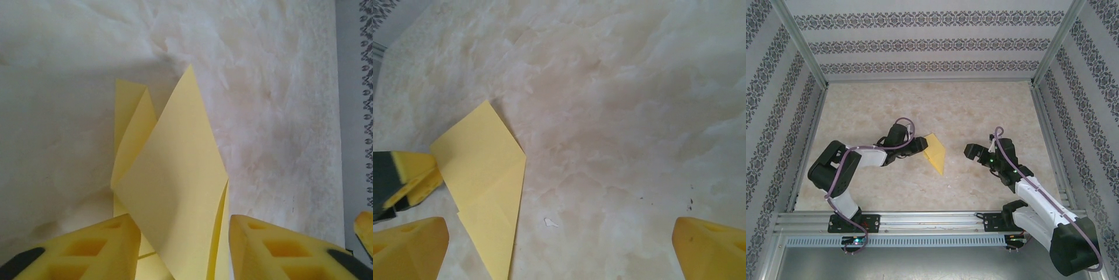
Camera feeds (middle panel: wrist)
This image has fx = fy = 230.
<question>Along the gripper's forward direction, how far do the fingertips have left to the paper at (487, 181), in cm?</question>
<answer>14.5 centimetres</answer>
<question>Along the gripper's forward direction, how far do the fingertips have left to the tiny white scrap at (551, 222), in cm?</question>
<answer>8.8 centimetres</answer>
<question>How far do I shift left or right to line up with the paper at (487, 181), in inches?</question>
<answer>left 3.2 inches</answer>
